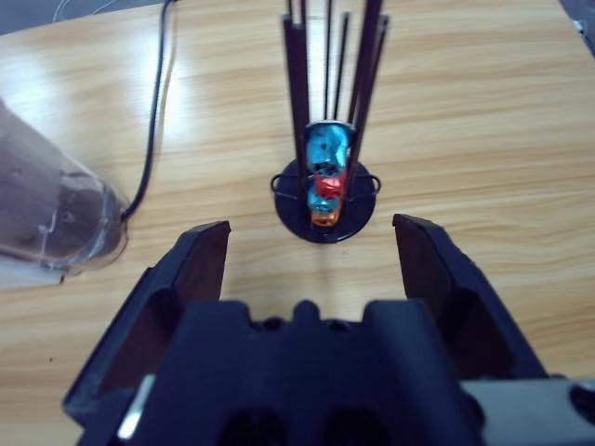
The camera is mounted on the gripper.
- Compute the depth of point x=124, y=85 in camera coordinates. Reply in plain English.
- Its depth is about 14.4 inches.
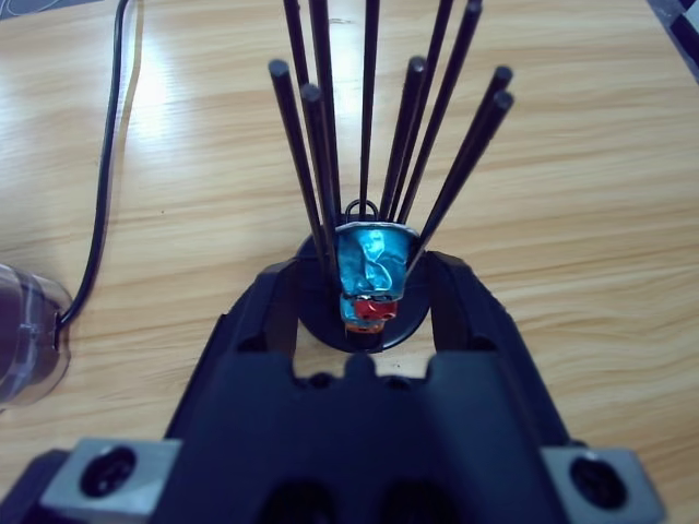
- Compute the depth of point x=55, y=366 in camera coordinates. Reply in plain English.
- Its depth is about 8.6 inches.
